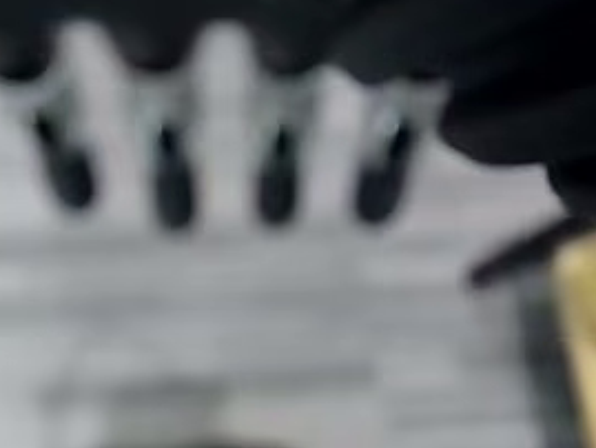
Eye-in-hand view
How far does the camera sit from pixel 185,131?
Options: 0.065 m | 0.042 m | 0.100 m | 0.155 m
0.155 m
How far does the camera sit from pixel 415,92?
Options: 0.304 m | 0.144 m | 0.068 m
0.144 m
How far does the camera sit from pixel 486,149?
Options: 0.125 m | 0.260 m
0.125 m
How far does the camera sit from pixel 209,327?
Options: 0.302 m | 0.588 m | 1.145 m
0.588 m
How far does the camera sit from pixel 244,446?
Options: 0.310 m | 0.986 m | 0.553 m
0.553 m
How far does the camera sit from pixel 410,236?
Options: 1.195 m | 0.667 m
0.667 m
